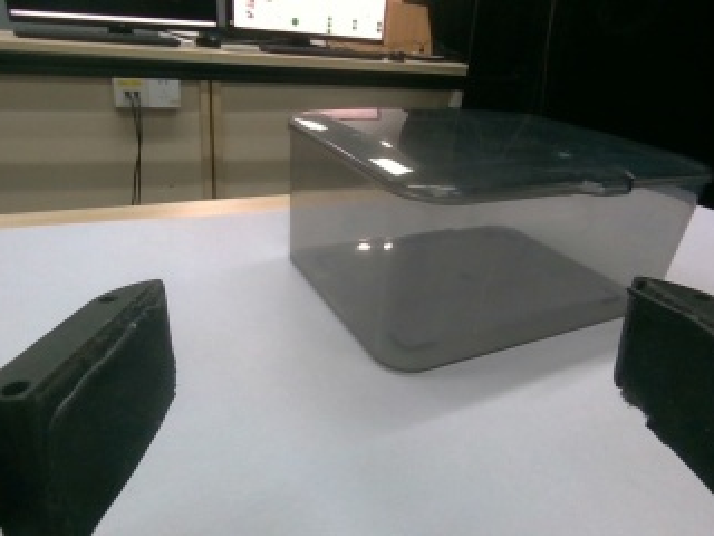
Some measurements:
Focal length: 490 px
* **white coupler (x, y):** not in view
